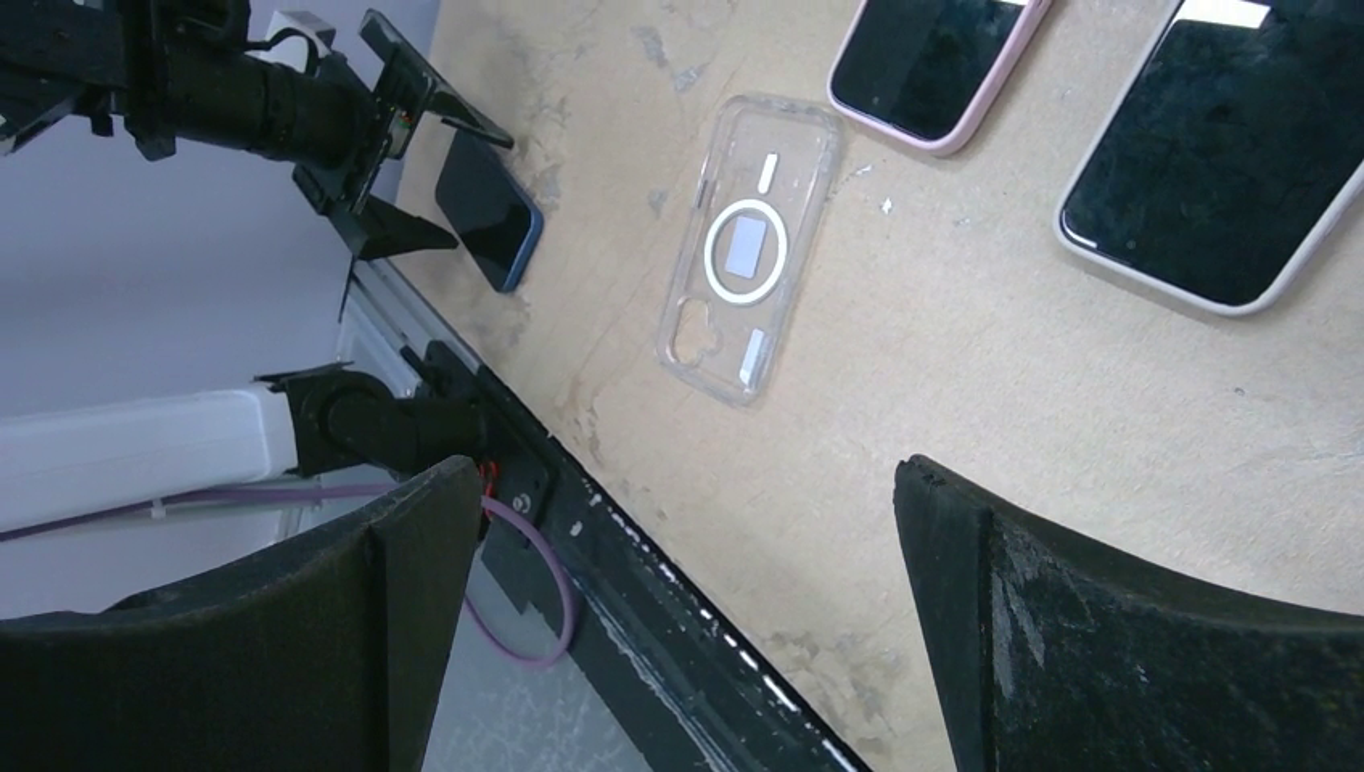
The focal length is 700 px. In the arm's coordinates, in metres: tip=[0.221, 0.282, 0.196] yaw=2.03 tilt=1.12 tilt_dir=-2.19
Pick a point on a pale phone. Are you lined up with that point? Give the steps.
Pale phone: at (1223, 161)
Going straight down, the gripper lands at: (1009, 440)
Error right in the picture ≈ 0.073 m
Error up in the picture ≈ 0.092 m
Picture right, in the arm's axes = (cos(yaw), sin(yaw)) = (cos(2.03), sin(2.03)) = (-0.443, 0.896)
Picture up, in the arm's axes = (-sin(yaw), cos(yaw)) = (-0.896, -0.443)
Move = error right * picture right + error up * picture up = 0.073 * (-0.443, 0.896) + 0.092 * (-0.896, -0.443) = (-0.115, 0.025) m
Target = tip + move = (0.221, 0.282) + (-0.115, 0.025) = (0.106, 0.307) m
Distance to move = sqrt((-0.115)^2 + 0.025^2) = 0.118 m
Lined up (within 0.02 m)? 0.118 >= 0.02, so no
